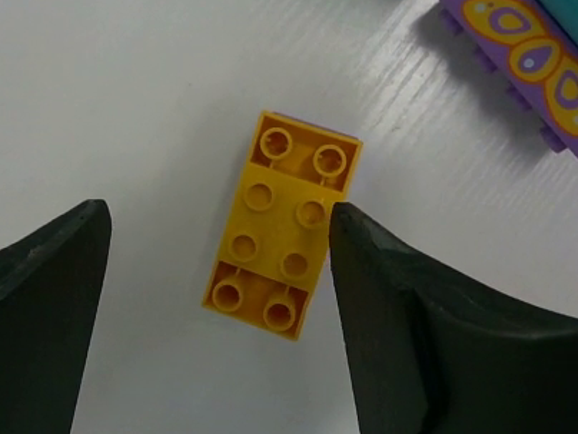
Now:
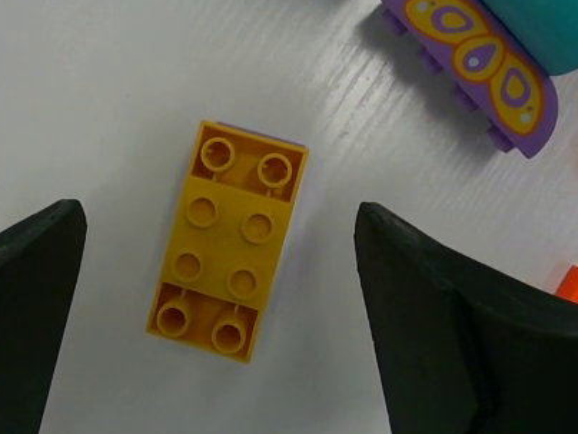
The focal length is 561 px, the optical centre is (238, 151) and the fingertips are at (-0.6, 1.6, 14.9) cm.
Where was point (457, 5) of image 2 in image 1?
[515, 6]
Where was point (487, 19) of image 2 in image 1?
[544, 21]
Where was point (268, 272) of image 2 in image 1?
[318, 257]
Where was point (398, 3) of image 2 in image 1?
[456, 3]
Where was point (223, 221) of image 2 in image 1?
[278, 207]
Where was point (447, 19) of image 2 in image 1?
[504, 20]
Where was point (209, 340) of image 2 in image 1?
[261, 317]
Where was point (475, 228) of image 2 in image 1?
[523, 225]
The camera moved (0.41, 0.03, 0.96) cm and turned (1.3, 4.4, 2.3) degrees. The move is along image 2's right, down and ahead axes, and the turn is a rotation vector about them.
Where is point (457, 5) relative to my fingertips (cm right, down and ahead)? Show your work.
In image 1: (515, 6)
Lens distortion: small
Without the rotation = (515, 6) rotated by (-1.3, -4.4, -2.3) degrees = (456, 14)
Shift in y = 14 − 5 = 9 px, too small to triangulate
Depth ≈ 15.4 cm
Right of the camera = (x − centre x) × depth ÷ focal length = (457 − 238) × 15.4 ÷ 561 = 6.0 cm
Down from the camera = (y − centre y) × depth ÷ focal length = (5 − 151) × 15.4 ÷ 561 = -4.0 cm
Offset = (right, down, depth) − fingertips = (6.0, -4.0, 15.4) − (-0.6, 1.6, 14.9) = (6.6, -5.6, 0.5) cm
Between the fingers? no
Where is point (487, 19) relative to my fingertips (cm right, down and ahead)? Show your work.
In image 1: (544, 21)
Lens distortion: small
Without the rotation = (544, 21) rotated by (-1.3, -4.4, -2.3) degrees = (484, 28)
Shift in y = 28 − 19 = 9 px, too small to triangulate
Depth ≈ 15.2 cm
Right of the camera = (x − centre x) × depth ÷ focal length = (487 − 238) × 15.2 ÷ 561 = 6.7 cm
Down from the camera = (y − centre y) × depth ÷ focal length = (19 − 151) × 15.2 ÷ 561 = -3.6 cm
Offset = (right, down, depth) − fingertips = (6.7, -3.6, 15.2) − (-0.6, 1.6, 14.9) = (7.3, -5.2, 0.3) cm
Between the fingers? no
